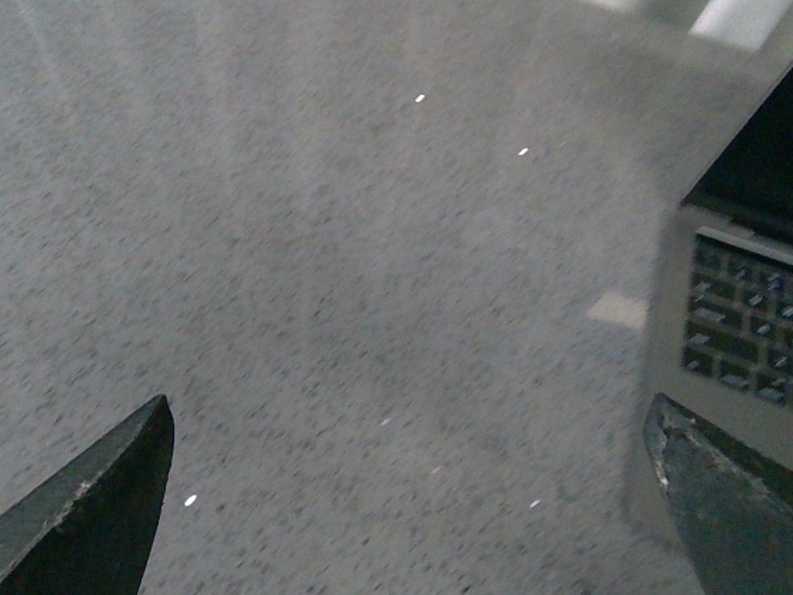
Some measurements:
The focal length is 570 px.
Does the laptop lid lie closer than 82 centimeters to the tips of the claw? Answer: yes
